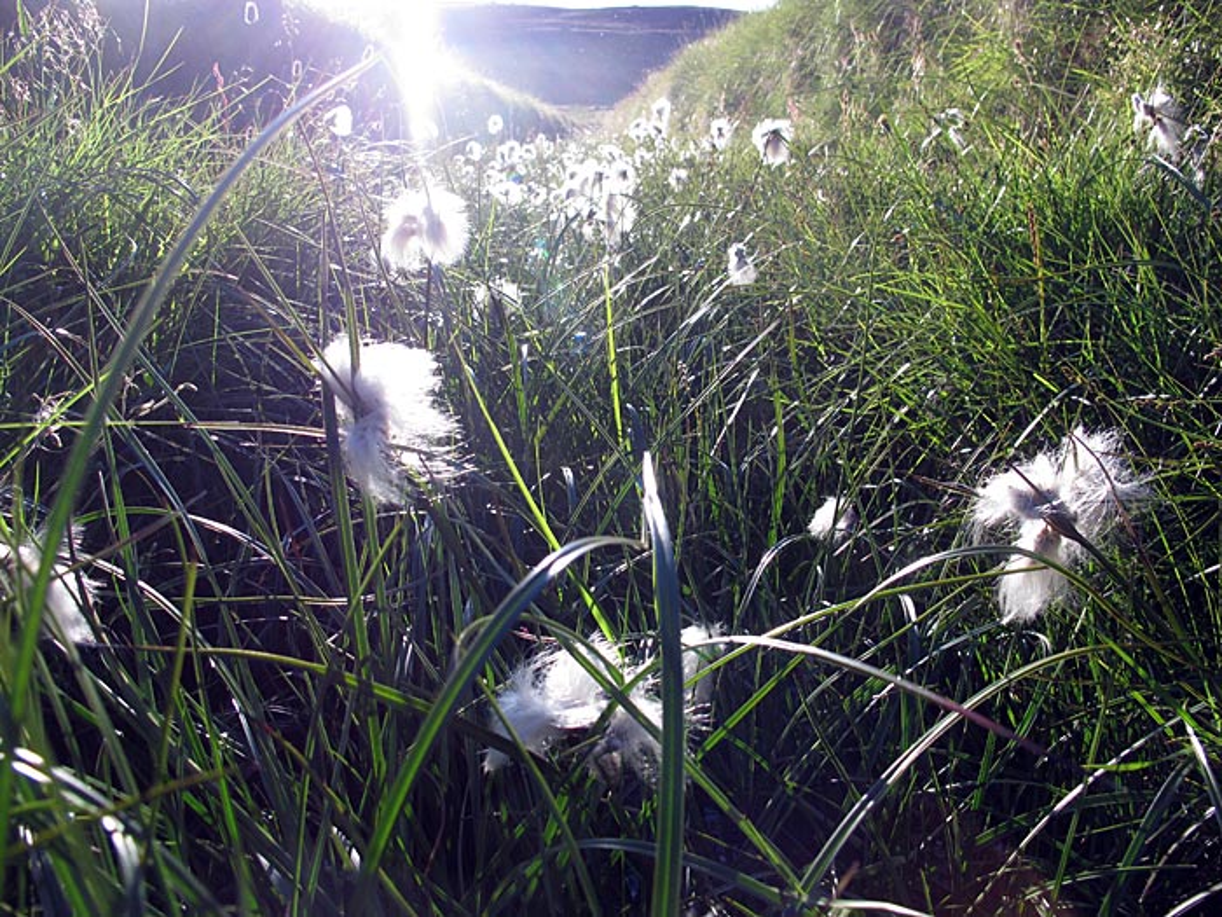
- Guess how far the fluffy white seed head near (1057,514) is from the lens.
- 53.6 centimeters
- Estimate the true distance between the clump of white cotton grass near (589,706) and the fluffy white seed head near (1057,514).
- 16.9 centimeters
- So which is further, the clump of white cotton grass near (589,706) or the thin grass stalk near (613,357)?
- The thin grass stalk
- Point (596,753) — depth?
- 50.2 centimeters
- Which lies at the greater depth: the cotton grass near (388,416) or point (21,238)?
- Point (21,238)
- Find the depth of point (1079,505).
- 55.2 centimeters
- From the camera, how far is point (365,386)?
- 49.1 centimeters
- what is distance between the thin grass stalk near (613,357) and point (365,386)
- 25.5 centimeters
